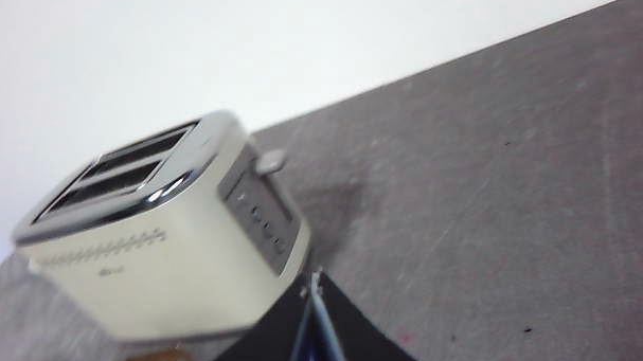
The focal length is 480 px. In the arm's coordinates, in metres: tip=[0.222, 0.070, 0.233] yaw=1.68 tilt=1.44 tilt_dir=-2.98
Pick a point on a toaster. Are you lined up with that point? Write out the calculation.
Toaster: at (173, 237)
Spot straight below the gripper: below the image
Error right in the image ≈ -0.157 m
Error up in the image ≈ 0.228 m
Image right, in the arm's axes = (cos(yaw), sin(yaw)) = (cos(1.68), sin(1.68)) = (-0.109, 0.994)
Image up, in the arm's axes = (-sin(yaw), cos(yaw)) = (-0.994, -0.109)
Move = error right × image right + error up × image up = -0.157 × (-0.109, 0.994) + 0.228 × (-0.994, -0.109) = (-0.210, -0.181) m
New position = tip + move = (0.222, 0.070) + (-0.210, -0.181) = (0.012, -0.111) m
Distance to move = √((-0.210)² + (-0.181)²) = 0.277 m
Lined up (within 0.02 m)? 0.277 ≥ 0.02, so no
